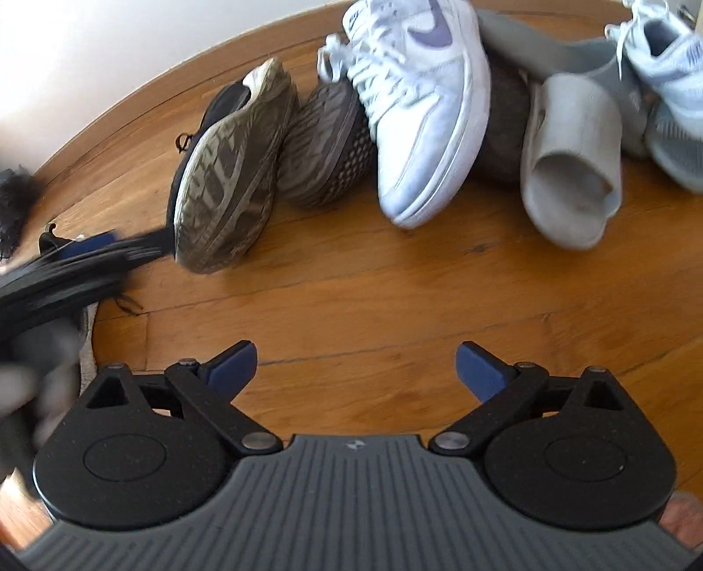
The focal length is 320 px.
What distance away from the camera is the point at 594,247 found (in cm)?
21.3

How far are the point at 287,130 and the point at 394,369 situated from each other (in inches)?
8.58

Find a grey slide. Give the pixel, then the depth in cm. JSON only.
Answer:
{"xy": [571, 167], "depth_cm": 19.1}

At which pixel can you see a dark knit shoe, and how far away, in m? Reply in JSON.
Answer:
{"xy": [321, 145], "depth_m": 0.249}

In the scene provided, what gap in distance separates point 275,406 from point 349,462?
192 mm

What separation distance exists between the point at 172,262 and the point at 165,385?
0.283 meters

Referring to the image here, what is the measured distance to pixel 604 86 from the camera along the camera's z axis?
0.592ft

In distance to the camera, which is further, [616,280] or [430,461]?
[616,280]

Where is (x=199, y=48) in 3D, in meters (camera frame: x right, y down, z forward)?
(-0.272, -0.395, 0.420)

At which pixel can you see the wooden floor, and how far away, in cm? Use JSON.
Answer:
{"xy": [396, 286], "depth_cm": 24.0}

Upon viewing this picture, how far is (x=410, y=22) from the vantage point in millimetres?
183

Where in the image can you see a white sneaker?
[422, 101]

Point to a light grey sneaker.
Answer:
(668,88)

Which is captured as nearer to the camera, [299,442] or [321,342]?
[299,442]

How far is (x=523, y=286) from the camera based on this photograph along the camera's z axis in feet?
0.709

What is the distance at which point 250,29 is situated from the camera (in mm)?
408

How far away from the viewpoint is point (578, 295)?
0.202 metres

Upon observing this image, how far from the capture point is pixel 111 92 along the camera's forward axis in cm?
43.7

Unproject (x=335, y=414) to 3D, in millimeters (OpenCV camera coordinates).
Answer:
(-14, 95, 213)

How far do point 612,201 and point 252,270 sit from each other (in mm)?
308

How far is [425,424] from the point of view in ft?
0.644
